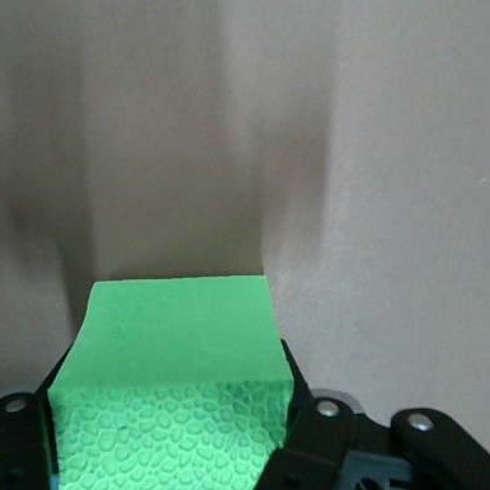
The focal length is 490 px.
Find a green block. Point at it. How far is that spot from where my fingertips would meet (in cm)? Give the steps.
Where the fingertips would meet: at (181, 379), depth ≈ 16.4 cm
Green block: at (170, 394), depth ≈ 11.4 cm
Ahead = object depth - fingertip depth = 11.4 - 16.4 = -5.0 cm
Right of the fingertips ≈ 0.1 cm
Down from the fingertips ≈ -1.6 cm
Distance = √(ahead² + right² + down²) = √((-5.0)² + 0.1² + (-1.6)²) = 5.3 cm
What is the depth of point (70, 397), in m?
0.114
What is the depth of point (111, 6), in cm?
14.5
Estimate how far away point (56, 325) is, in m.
0.177
